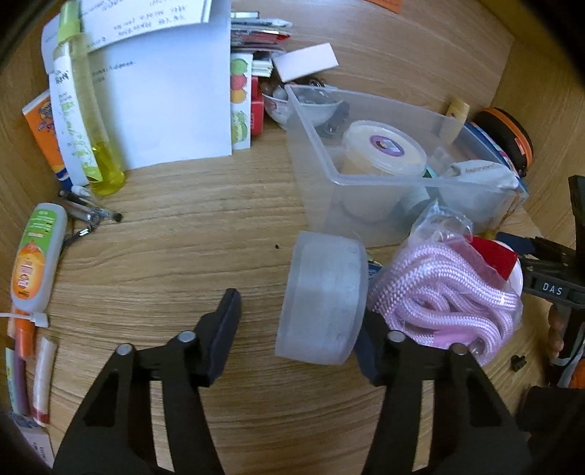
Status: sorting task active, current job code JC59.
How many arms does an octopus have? An octopus has eight arms.
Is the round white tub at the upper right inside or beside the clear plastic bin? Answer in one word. Inside
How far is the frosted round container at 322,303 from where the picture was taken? 79mm
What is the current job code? JC59
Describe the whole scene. A cluttered wooden tabletop is seen from above, with dark gripper fingers at the bottom. Various items crowd the edges, including a yellow-green bottle, sheets of paper, pens, a clear bin and a pink and white ridged object. The left-middle part of the table is mostly bare wood.
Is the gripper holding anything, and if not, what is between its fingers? No clear grip; a pale block
